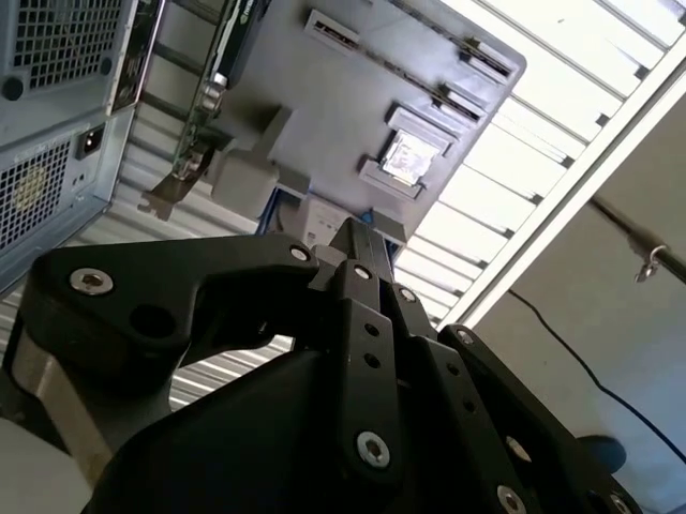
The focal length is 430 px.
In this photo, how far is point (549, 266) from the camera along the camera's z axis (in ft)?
4.416

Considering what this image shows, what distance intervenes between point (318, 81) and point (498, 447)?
0.986 ft

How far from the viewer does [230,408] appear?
0.066 metres

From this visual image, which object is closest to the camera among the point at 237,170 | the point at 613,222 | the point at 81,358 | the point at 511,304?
the point at 81,358

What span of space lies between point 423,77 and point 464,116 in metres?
0.043

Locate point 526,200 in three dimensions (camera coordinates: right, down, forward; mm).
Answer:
(165, -50, 377)

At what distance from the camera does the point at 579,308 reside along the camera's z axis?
1.443 meters

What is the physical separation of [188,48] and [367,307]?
11.88 inches

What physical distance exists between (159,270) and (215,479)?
0.041m

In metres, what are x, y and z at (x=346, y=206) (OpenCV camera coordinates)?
(0.004, -0.044, 0.373)

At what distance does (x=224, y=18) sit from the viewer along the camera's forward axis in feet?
0.780

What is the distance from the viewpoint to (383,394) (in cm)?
7.4

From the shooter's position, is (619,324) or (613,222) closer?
(613,222)

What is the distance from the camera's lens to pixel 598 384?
153.9 centimetres

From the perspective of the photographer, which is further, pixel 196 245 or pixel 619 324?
pixel 619 324

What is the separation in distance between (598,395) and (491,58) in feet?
5.955

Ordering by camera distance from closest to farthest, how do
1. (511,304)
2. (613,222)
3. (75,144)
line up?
(75,144) < (613,222) < (511,304)

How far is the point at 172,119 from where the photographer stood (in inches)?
13.59

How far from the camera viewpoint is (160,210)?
0.817 ft

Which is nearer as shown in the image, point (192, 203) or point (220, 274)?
point (220, 274)

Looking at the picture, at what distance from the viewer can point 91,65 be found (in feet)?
0.792

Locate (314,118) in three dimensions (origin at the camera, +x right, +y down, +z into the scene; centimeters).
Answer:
(-2.2, -10.9, 33.4)

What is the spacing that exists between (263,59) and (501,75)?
0.172m
